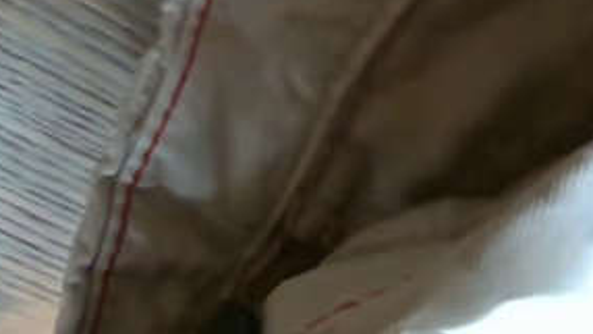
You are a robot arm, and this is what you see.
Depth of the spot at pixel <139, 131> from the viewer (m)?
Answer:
The camera is 0.136 m from the spot at pixel <139, 131>.
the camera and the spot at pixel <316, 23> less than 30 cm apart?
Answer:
Yes.
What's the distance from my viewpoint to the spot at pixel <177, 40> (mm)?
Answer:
The camera is 128 mm from the spot at pixel <177, 40>.
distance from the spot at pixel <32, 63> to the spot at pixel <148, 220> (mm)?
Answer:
Around 40 mm.
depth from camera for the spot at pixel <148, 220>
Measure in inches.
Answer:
About 5.6 in.
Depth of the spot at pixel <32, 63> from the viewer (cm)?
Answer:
It's 12.9 cm away.
